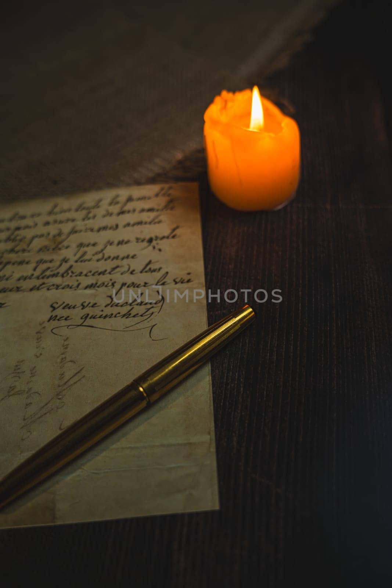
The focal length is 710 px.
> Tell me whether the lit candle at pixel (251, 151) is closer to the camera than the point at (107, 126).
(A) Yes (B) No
A
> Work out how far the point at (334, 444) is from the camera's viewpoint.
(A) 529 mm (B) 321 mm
B
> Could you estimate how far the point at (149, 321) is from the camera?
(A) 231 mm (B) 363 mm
B
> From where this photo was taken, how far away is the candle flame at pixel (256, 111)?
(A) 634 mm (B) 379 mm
B
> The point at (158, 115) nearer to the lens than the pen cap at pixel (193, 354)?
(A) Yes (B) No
B
